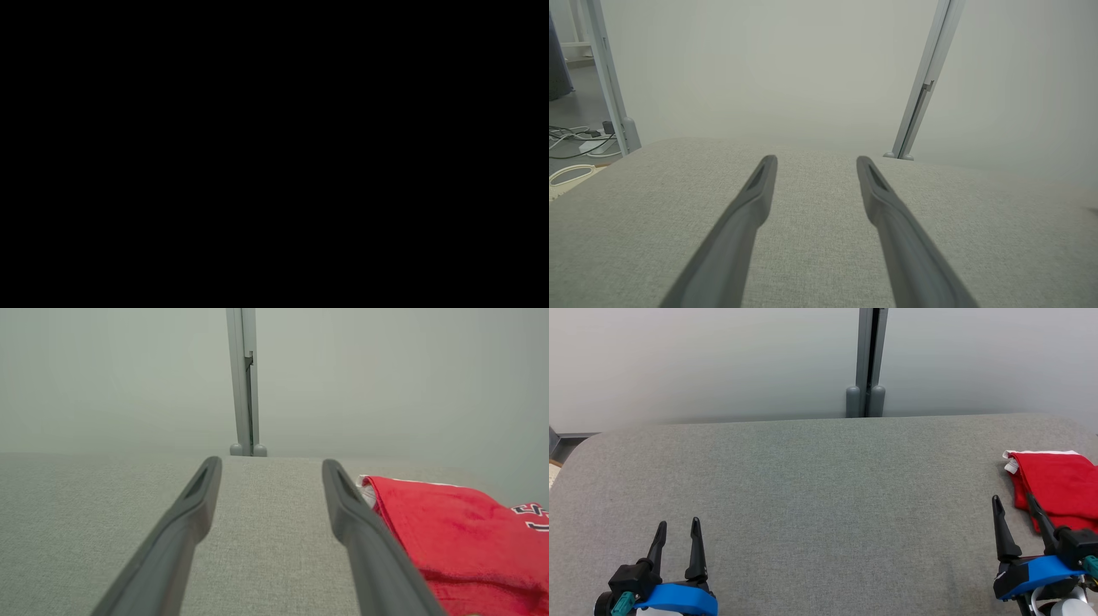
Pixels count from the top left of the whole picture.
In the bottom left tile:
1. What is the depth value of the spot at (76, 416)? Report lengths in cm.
75.0 cm.
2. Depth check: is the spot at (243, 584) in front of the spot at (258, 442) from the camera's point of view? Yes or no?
Yes.
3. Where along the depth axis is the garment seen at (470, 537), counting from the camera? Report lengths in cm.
21.7 cm.
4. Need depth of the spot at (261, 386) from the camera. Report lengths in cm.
65.7 cm.
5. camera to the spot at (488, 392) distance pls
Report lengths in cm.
61.3 cm.
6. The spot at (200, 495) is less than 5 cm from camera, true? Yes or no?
No.
